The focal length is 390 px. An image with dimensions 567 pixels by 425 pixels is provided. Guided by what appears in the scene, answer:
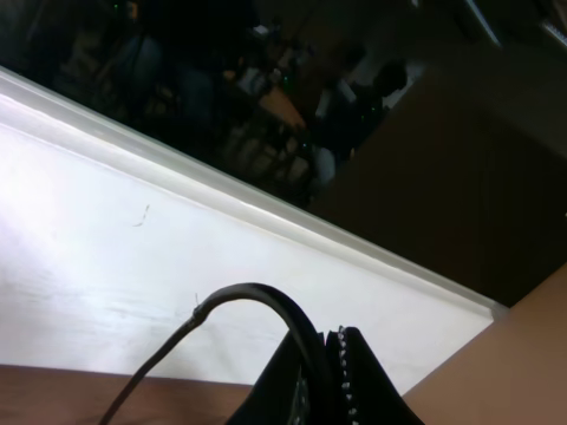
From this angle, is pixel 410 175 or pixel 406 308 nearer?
pixel 410 175

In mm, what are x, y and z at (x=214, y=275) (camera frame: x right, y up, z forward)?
(-96, -90, 558)

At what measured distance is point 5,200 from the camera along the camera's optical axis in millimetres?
413

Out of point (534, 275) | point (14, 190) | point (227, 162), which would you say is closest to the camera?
point (14, 190)

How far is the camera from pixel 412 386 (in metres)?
1.05

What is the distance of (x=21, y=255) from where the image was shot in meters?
0.46

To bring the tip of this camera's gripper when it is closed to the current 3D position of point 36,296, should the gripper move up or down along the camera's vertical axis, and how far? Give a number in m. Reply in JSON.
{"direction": "down", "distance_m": 0.069}

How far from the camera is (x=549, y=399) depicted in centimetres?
77.8

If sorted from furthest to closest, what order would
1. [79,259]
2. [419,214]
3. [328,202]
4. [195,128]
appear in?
[419,214] → [328,202] → [195,128] → [79,259]

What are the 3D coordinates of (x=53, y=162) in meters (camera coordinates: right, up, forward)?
(-0.225, 0.050, 0.401)

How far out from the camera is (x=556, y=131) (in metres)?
0.71

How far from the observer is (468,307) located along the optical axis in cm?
87.0

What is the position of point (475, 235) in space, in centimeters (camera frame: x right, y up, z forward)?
(44.2, -5.3, 84.1)

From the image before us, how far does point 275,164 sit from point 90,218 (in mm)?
271

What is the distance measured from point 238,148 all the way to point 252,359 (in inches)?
15.78

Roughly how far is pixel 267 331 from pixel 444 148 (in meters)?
0.46

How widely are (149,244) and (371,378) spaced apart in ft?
1.52

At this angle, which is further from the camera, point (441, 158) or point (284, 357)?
point (441, 158)

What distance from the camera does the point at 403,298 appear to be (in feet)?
2.43

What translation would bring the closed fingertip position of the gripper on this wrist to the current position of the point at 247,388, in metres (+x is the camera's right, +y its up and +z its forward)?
(-0.079, -0.319, 0.680)

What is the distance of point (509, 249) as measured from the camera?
907mm

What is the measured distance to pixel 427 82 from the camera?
0.59 metres

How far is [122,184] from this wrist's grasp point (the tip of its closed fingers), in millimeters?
391

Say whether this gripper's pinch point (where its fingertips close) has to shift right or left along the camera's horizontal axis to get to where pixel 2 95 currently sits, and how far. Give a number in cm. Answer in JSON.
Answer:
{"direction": "left", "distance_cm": 24.9}

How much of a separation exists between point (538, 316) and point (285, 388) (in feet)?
3.33

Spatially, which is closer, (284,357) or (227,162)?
(284,357)

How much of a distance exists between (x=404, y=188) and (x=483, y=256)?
14.23 inches
